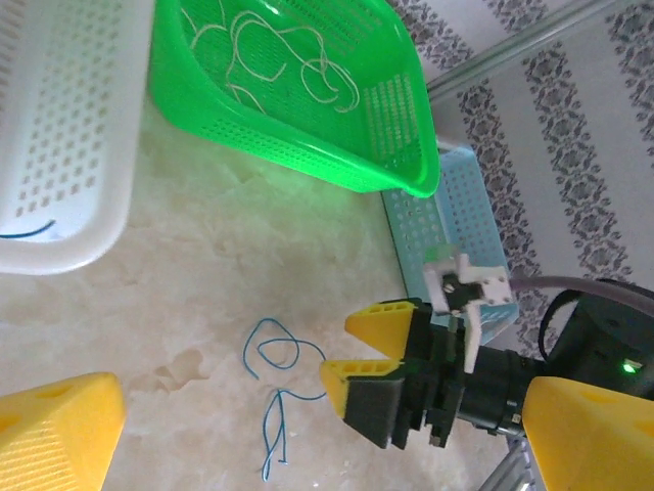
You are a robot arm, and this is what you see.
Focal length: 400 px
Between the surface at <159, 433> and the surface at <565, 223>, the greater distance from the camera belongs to the surface at <565, 223>.
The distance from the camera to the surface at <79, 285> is 11 inches.
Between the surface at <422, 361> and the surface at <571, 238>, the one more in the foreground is the surface at <422, 361>.
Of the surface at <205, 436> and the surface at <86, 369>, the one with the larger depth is the surface at <205, 436>.
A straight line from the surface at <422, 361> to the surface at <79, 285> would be 9 inches long.
